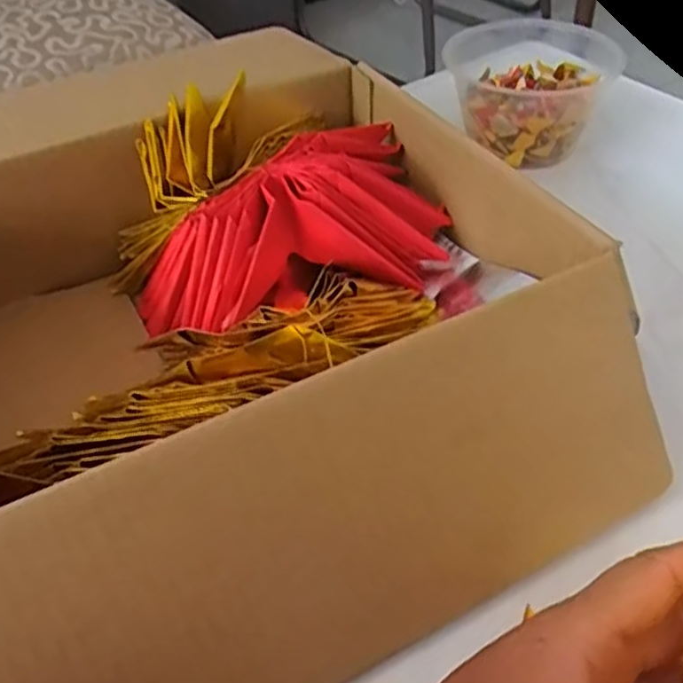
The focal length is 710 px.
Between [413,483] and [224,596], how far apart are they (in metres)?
0.094

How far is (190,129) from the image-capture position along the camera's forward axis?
0.450 metres

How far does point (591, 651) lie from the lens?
20.6 cm

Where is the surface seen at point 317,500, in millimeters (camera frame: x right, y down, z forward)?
(-10, 68, 304)

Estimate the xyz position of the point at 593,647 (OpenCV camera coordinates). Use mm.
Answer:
(73, 89, 207)

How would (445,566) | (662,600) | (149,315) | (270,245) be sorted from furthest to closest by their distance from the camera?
(149,315) > (270,245) > (445,566) > (662,600)

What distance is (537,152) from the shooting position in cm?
58.1

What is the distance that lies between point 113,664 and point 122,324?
0.279 meters

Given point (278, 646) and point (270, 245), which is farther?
point (270, 245)

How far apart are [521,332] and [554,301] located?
0.92 inches

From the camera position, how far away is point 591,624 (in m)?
0.211

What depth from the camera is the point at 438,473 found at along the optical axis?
1.053ft

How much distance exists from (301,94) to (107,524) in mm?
345

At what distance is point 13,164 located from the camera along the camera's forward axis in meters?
0.428

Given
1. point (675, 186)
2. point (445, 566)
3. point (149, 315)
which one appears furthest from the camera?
point (675, 186)

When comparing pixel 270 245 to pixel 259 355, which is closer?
pixel 259 355

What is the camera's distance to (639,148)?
0.563 meters

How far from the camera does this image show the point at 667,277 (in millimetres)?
494

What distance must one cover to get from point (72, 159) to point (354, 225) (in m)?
0.178

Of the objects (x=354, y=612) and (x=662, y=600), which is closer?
(x=662, y=600)

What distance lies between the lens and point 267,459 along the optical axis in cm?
28.9

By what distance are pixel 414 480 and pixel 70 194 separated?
0.299 meters

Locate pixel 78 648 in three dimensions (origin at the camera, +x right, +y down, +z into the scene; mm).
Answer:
(-98, 115, 267)
